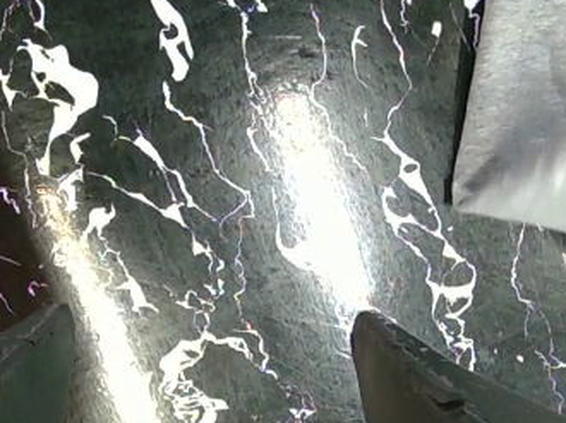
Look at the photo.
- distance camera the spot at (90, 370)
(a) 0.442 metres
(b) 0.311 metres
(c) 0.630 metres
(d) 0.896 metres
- b
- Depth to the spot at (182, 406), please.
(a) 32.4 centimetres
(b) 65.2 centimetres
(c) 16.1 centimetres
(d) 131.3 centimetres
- a
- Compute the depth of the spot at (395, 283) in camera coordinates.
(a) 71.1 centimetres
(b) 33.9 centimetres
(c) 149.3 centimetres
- b
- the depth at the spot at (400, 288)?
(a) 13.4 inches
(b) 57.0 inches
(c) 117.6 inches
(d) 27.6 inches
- a
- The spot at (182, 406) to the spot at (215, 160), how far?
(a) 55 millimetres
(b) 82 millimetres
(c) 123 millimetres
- c
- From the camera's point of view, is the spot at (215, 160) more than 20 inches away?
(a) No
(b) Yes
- a
